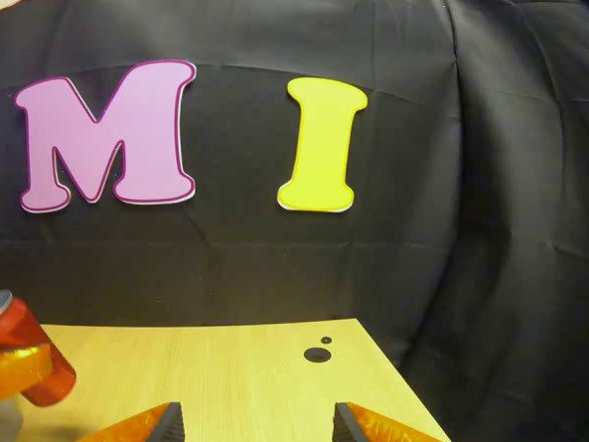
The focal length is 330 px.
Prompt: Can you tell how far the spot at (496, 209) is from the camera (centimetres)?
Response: Around 64.9 centimetres.

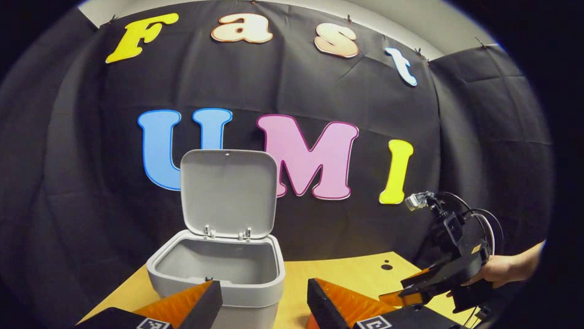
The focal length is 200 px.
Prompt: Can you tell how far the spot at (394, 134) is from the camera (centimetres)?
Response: Around 73.4 centimetres.

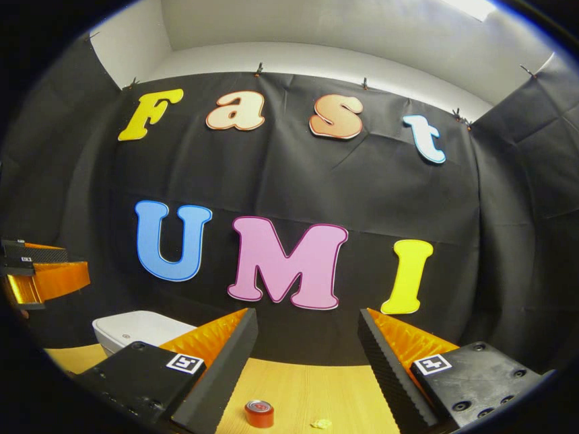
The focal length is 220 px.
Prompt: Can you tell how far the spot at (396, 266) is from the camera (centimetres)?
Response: Around 64.2 centimetres.

